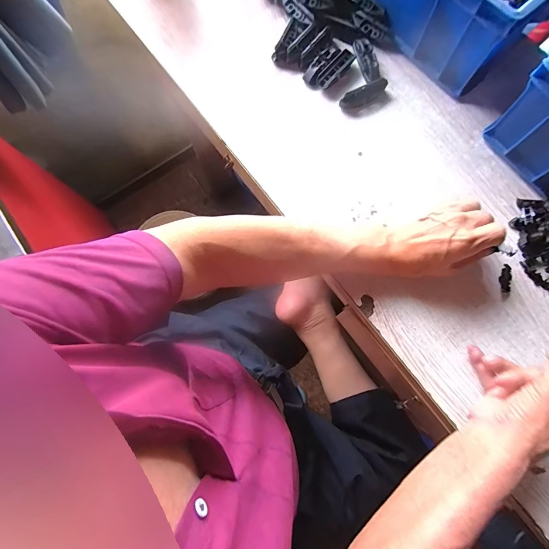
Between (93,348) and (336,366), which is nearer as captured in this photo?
(93,348)

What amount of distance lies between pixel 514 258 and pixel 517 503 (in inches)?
11.17

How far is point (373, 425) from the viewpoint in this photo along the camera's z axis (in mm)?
536

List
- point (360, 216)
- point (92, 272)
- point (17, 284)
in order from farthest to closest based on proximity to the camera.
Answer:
point (360, 216) → point (92, 272) → point (17, 284)

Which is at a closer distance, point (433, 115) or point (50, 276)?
point (50, 276)

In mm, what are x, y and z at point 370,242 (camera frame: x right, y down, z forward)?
(110, -37, 375)

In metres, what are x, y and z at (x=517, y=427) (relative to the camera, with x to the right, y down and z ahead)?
(0.221, 0.140, 0.299)

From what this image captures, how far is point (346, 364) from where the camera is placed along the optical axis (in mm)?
593

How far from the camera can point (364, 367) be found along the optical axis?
58.2cm

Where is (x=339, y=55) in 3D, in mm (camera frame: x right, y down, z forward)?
(92, -312, 466)

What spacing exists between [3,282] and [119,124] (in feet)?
3.696

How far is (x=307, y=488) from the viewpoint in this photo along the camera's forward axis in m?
0.484

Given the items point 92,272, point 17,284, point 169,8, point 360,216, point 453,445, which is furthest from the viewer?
point 169,8

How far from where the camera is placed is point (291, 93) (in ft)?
1.578

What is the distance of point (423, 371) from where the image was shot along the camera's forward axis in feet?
1.279

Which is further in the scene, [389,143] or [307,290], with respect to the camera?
[307,290]

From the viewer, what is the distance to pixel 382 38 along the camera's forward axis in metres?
0.478

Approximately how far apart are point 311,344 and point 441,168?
34.5cm

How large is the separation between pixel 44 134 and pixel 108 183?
249 millimetres

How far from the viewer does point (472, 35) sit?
395 mm

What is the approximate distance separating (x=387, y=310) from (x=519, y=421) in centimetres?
16.4

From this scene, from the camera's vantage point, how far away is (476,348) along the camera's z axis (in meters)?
0.382

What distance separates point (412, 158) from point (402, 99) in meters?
0.092
